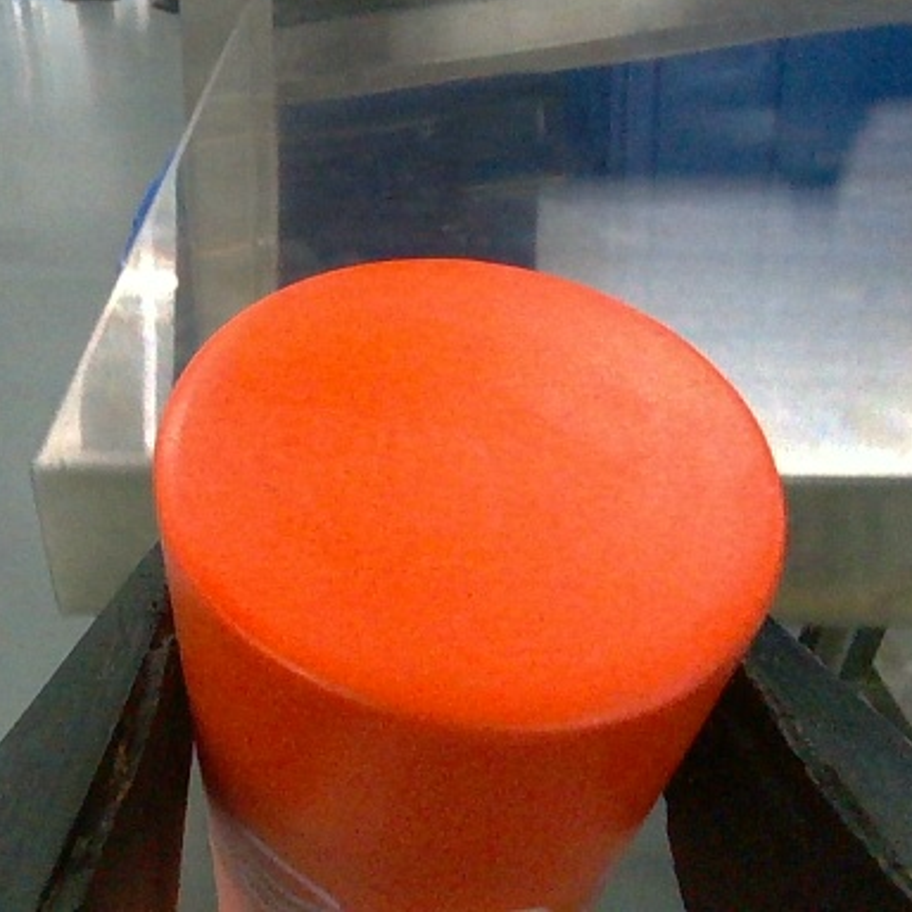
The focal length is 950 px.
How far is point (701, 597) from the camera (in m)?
0.06
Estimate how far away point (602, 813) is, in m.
0.07
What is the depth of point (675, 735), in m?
0.06
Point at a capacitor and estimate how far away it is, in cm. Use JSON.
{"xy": [469, 507], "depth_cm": 6.3}
